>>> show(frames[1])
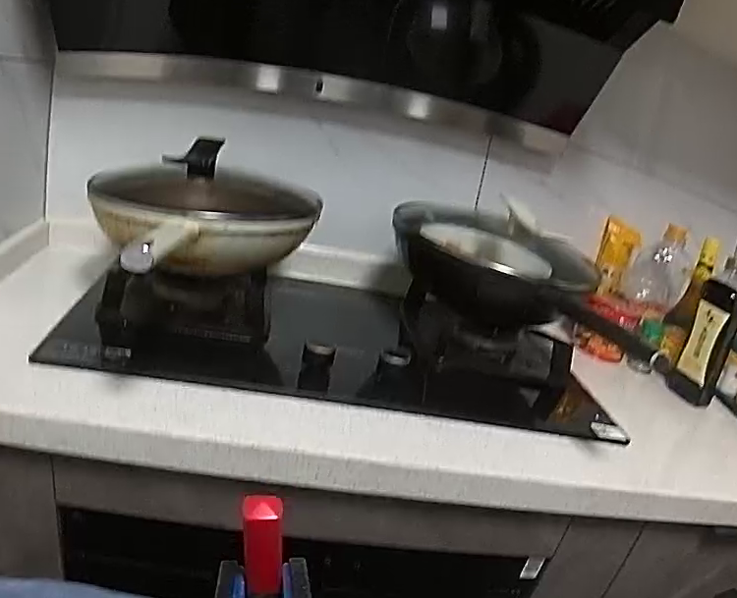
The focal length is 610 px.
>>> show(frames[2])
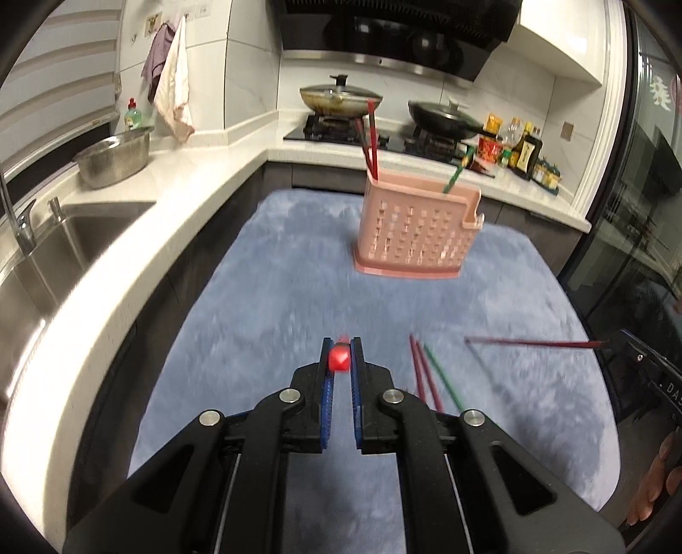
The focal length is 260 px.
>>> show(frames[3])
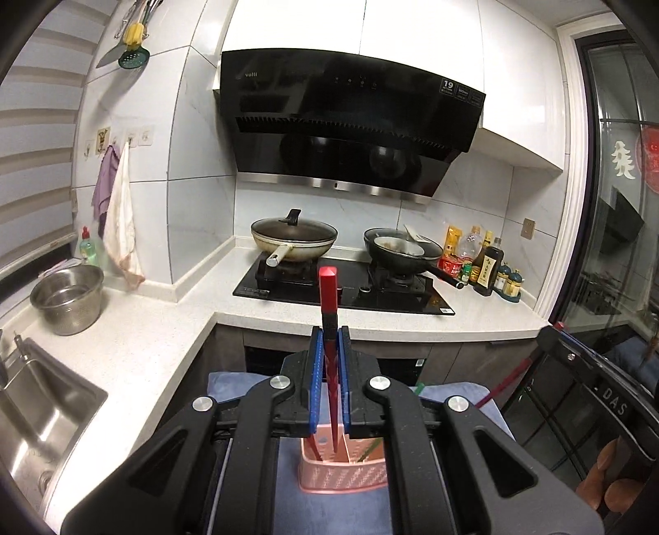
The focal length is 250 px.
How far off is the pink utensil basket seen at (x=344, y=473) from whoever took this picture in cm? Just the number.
25.8
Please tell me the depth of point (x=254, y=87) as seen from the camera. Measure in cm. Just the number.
63.9
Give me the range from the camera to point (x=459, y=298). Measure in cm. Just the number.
94.9
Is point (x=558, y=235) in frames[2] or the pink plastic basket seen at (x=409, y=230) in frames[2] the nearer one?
pink plastic basket seen at (x=409, y=230) in frames[2]
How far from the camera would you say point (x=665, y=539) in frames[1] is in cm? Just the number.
69.6
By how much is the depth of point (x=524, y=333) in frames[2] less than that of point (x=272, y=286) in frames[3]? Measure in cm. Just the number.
49.7
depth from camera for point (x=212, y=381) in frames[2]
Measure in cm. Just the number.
24.8
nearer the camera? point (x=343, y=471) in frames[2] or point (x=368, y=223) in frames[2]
point (x=343, y=471) in frames[2]
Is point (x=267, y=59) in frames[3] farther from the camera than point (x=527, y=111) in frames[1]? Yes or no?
No.
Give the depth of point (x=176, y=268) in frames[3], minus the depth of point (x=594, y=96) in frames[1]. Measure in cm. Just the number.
-29.1
